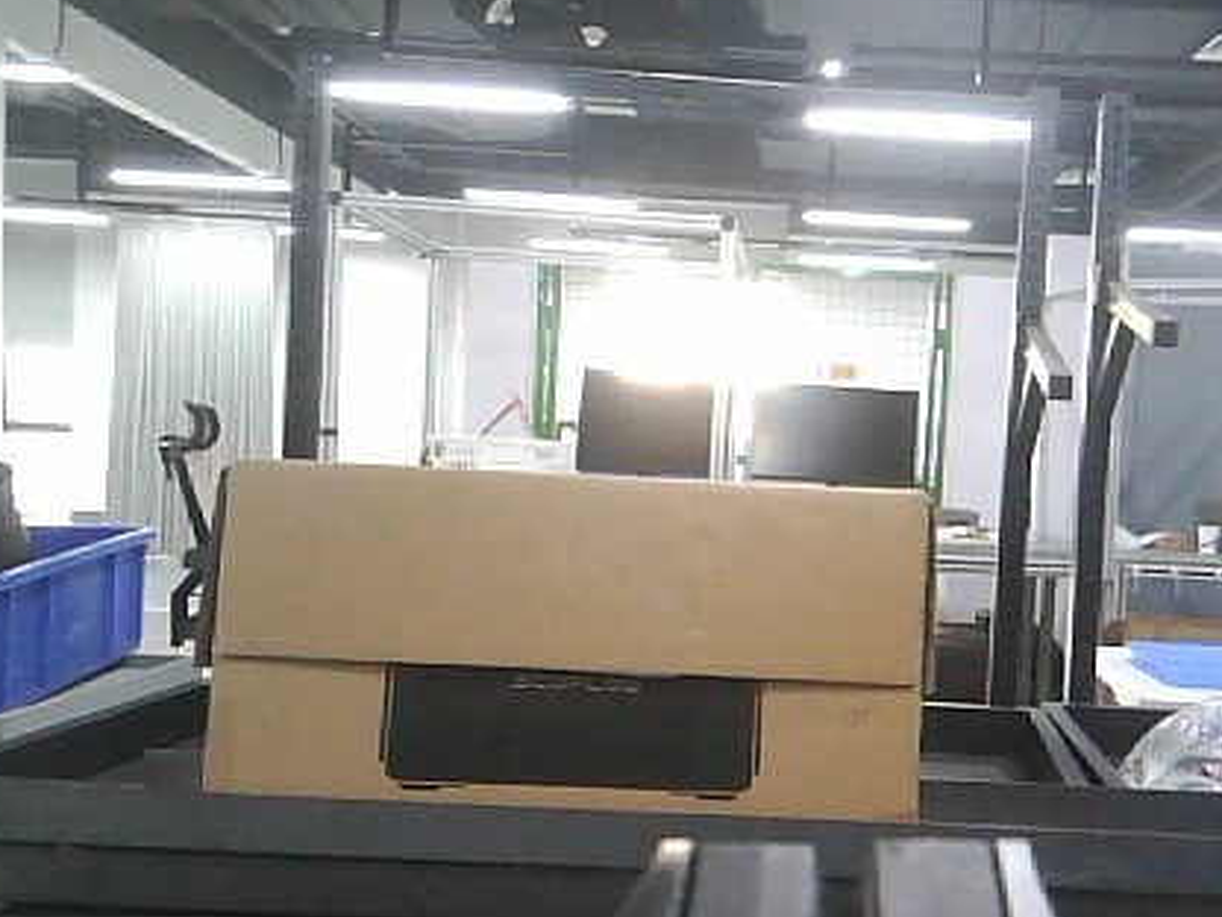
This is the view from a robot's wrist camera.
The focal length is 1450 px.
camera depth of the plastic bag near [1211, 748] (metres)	1.7
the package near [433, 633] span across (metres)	0.2
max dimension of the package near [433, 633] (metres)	0.5
